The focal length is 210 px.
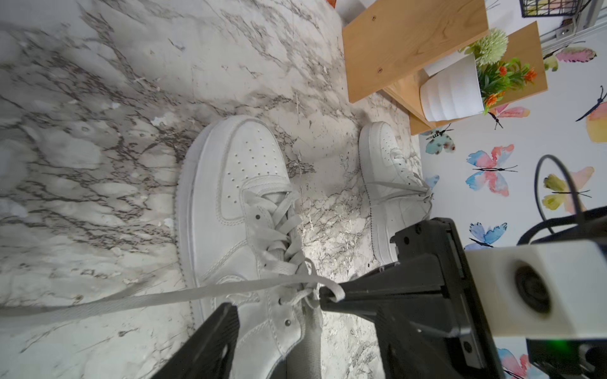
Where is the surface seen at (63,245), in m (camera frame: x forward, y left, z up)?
(0.146, 0.166, -0.033)

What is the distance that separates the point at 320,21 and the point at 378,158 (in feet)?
0.862

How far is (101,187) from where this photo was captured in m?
0.162

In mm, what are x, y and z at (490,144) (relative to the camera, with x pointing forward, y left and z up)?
(675, -585, 145)

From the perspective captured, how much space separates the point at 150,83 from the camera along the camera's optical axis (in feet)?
0.631

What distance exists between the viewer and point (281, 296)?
155mm

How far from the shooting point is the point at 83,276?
0.494 feet

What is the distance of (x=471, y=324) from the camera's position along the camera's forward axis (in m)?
0.133

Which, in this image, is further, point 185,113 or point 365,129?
point 365,129

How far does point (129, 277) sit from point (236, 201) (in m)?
0.099

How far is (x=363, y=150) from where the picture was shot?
43.4cm

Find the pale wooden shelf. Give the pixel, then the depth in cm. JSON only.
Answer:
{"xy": [410, 49], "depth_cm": 35.0}

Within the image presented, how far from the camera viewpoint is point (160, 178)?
0.621ft

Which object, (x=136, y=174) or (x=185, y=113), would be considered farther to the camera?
(x=185, y=113)

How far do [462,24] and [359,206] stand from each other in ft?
0.983

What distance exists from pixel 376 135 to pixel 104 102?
39.2 centimetres

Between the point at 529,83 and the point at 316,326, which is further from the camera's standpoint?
the point at 529,83

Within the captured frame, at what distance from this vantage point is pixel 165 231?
0.188 m
